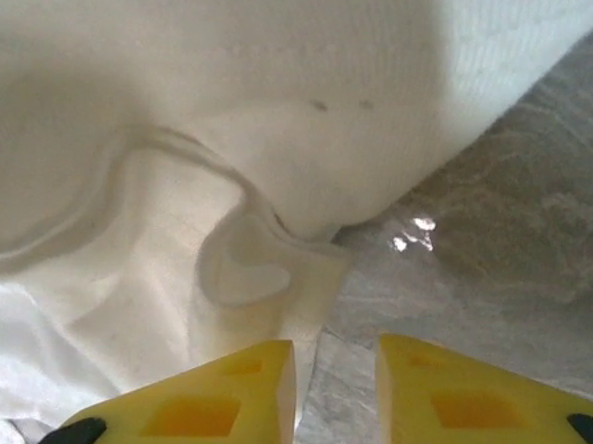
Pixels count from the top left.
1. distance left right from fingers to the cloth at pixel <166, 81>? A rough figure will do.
left 3 cm
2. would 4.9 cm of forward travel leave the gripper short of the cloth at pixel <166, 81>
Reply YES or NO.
NO
